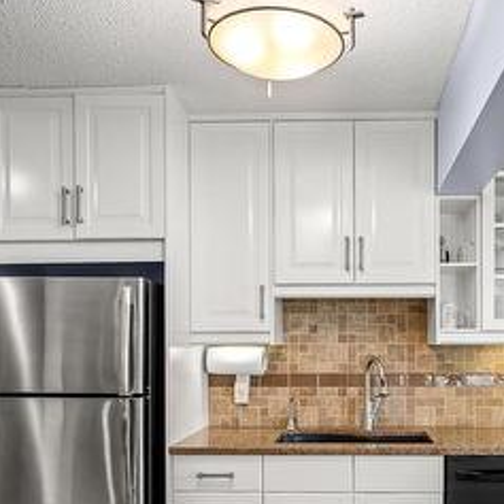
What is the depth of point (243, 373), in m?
3.156
